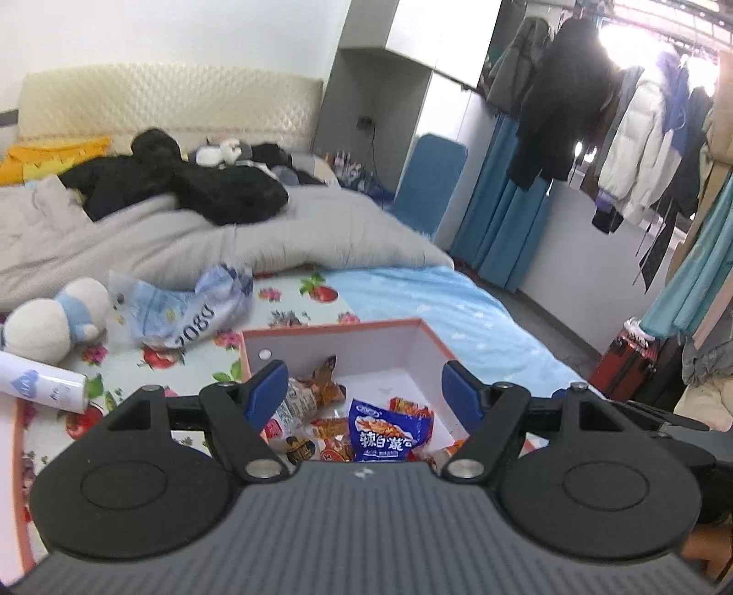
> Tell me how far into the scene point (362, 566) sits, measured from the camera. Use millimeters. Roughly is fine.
Approximately 37 millimeters
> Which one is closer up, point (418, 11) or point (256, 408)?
Point (256, 408)
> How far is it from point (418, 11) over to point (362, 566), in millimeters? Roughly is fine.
Approximately 1974 millimeters
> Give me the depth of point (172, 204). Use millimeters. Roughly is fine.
Approximately 780 millimeters
